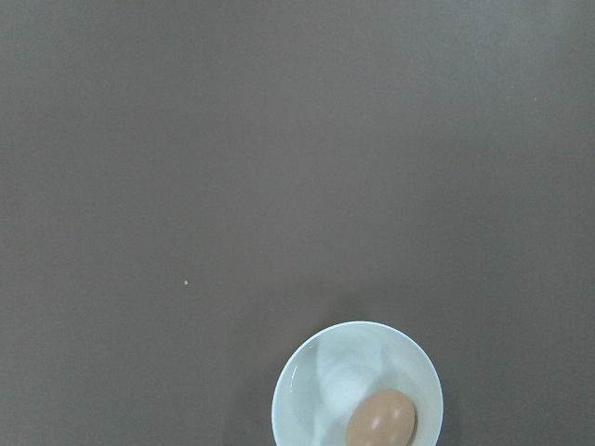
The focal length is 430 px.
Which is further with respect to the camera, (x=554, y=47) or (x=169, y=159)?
(x=554, y=47)

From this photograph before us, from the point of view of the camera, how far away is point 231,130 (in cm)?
34.0

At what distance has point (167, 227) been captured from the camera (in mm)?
330

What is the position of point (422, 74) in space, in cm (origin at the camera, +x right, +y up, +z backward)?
(10.5, 12.7, -36.5)

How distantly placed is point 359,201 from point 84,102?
0.225 m

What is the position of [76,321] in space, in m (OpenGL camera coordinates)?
(-0.162, -0.070, -0.317)

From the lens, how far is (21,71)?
32.2 cm

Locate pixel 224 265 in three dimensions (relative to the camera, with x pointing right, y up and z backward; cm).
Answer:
(-5.7, -3.1, -33.4)

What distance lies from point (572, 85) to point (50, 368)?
1.598ft

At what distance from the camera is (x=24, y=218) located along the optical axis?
1.038 ft

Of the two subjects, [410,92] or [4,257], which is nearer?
[4,257]

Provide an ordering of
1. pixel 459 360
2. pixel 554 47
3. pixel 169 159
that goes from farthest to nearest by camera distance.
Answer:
1. pixel 554 47
2. pixel 459 360
3. pixel 169 159

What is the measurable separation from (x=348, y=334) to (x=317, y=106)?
18.5 centimetres

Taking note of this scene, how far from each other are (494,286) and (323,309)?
147 millimetres

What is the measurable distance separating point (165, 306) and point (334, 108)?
0.672ft

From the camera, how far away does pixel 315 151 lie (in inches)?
13.71

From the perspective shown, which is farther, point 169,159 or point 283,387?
point 169,159

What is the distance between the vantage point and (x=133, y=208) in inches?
12.87

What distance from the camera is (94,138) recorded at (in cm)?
32.6

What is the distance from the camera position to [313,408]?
1.086 feet

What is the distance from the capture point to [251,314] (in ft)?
1.097

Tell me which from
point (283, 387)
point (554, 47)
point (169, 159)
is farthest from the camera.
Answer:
point (554, 47)

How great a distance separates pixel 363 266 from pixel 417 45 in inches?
7.58
